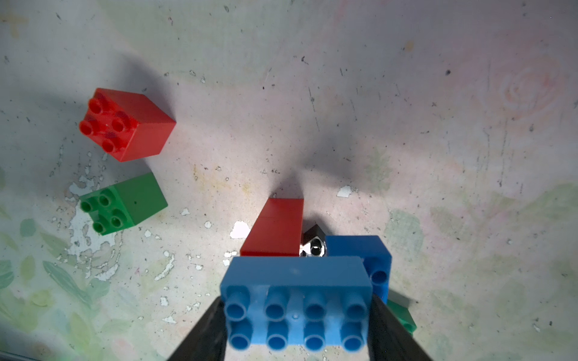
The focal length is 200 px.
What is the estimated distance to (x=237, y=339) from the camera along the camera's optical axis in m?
0.086

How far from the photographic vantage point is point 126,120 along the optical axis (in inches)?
5.25

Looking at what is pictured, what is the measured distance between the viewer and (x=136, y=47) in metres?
0.161

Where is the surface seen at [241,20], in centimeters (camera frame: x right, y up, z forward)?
(-3.7, 11.4, 14.9)

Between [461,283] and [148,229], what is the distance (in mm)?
303

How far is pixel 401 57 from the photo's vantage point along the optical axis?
147 mm

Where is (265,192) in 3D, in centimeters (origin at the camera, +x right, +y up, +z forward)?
(-2.4, -0.5, 18.2)

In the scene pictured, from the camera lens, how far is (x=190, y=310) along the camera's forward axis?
0.225 metres

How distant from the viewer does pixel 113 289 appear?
226mm

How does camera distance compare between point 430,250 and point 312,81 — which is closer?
point 312,81

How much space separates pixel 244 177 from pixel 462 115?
17.7 centimetres

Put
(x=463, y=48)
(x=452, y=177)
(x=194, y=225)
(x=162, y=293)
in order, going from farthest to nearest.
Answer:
(x=162, y=293)
(x=194, y=225)
(x=452, y=177)
(x=463, y=48)

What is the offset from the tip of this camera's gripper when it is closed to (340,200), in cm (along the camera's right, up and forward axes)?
(4.2, 3.9, 8.2)

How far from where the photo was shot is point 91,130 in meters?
0.137

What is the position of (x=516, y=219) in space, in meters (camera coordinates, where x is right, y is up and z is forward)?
(0.187, -0.026, 0.169)

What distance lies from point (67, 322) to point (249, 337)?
1.042 feet

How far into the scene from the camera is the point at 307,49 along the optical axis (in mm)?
151

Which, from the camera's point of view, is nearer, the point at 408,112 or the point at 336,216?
the point at 408,112

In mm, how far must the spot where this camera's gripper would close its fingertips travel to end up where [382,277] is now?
44

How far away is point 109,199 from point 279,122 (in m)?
0.136

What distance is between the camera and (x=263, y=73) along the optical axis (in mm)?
157

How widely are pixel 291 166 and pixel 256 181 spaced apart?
1.33 inches

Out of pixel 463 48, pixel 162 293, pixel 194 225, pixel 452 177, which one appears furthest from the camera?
pixel 162 293

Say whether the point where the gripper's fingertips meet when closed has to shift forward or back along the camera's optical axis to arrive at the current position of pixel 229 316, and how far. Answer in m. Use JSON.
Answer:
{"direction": "back", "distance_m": 0.019}

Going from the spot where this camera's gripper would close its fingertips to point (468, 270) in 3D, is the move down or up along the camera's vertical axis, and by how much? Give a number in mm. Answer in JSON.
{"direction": "down", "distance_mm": 20}

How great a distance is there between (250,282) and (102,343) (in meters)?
0.313

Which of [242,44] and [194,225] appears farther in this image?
[194,225]
